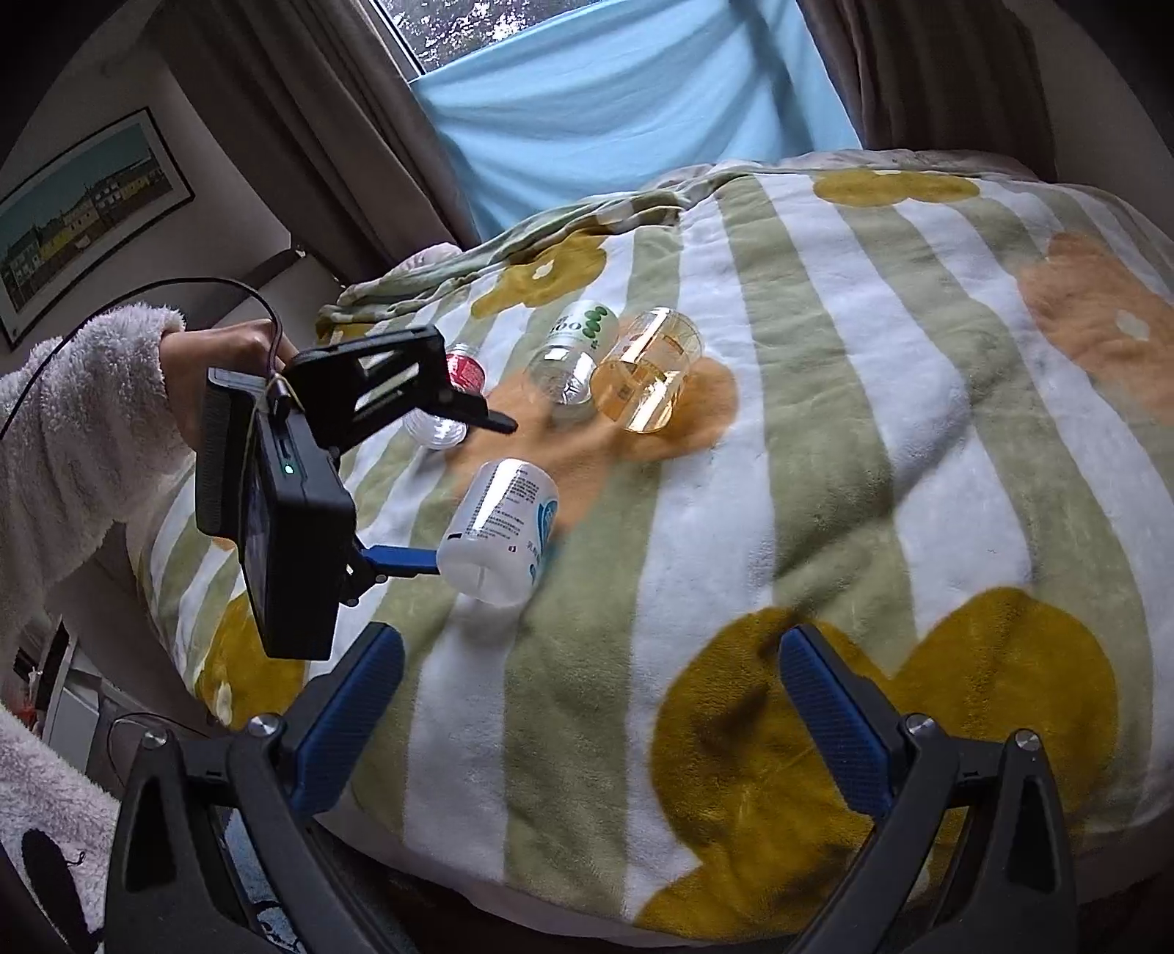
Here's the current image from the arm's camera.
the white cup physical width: 56mm
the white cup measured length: 86mm
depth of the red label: 442mm
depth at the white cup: 237mm
